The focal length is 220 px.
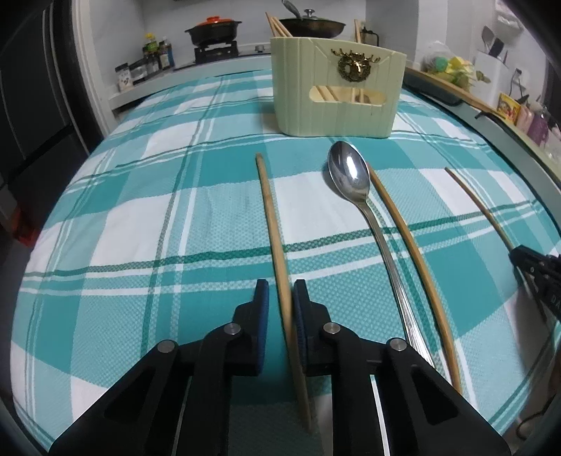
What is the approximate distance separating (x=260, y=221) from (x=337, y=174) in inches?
2.93

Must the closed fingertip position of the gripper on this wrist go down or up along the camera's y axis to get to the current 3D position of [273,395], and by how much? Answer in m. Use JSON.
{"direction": "down", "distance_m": 0.047}

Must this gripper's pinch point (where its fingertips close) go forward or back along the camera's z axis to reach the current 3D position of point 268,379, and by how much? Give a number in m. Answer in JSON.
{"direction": "back", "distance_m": 0.039}

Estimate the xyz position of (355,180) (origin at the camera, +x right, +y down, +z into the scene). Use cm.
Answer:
(6.2, -4.2, 16.6)

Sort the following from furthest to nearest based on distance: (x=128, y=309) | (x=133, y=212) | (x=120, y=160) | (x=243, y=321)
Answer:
(x=120, y=160) → (x=133, y=212) → (x=128, y=309) → (x=243, y=321)

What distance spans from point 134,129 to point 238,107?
8.77 inches

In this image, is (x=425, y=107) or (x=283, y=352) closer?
(x=283, y=352)

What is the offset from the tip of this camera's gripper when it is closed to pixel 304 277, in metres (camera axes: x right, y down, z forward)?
(0.016, -0.007, -0.001)

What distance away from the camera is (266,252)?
0.142 m

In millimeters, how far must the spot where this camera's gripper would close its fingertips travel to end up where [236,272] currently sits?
28

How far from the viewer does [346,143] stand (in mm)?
183

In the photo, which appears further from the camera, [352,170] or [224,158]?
[224,158]

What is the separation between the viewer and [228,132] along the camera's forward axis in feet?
0.855

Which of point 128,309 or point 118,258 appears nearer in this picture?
point 128,309

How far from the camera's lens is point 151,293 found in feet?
0.406

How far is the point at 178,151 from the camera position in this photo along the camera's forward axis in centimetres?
23.8

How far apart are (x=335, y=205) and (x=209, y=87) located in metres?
0.526

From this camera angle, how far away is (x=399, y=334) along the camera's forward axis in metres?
0.102

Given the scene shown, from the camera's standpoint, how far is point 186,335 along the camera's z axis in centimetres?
10.7

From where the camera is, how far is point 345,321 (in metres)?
0.111

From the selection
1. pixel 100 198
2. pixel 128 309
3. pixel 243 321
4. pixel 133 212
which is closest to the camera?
pixel 243 321

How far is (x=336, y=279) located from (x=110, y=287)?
0.538ft

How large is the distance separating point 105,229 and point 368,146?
30.4 cm

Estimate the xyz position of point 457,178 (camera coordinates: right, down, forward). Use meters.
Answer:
(0.221, -0.066, 0.195)

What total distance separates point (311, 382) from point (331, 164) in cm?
16.1

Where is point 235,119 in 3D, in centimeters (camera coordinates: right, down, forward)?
(-6.5, -16.7, 28.7)

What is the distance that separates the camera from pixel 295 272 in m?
0.132
